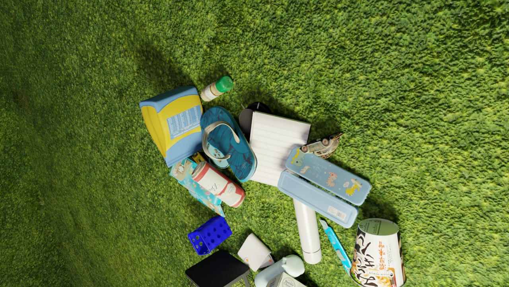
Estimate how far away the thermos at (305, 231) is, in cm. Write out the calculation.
Edges: (303, 203), (314, 264)
Physical size across the line of sight ≈ 16.3 cm
Size in the image = √((314 − 303)² + (264 − 203)²) = 62 px
Focal length ≈ 360 px
Depth = focal length × physical size ÷ size in the image = 360 × 16.3 ÷ 62 = 94.6 cm
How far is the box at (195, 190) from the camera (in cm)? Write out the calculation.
Edges: (171, 166), (224, 216)
Physical size across the line of sight ≈ 24.8 cm
Size in the image = √((224 − 171)² + (216 − 166)²) = 73 px
Depth = focal length × physical size ÷ size in the image = 360 × 24.8 ÷ 73 = 122.3 cm
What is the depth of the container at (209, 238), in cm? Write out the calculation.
Edges: (193, 247), (227, 224)
Physical size across the line of sight ≈ 14.2 cm
Size in the image = √((227 − 193)² + (247 − 224)²) = 41 px
Depth = focal length × physical size ÷ size in the image = 360 × 14.2 ÷ 41 = 124.7 cm
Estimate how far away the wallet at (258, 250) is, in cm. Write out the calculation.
Edges: (246, 237), (273, 263)
Physical size across the line of sight ≈ 12.1 cm
Size in the image = √((273 − 246)² + (263 − 237)²) = 37 px
Depth = focal length × physical size ÷ size in the image = 360 × 12.1 ÷ 37 = 117.7 cm
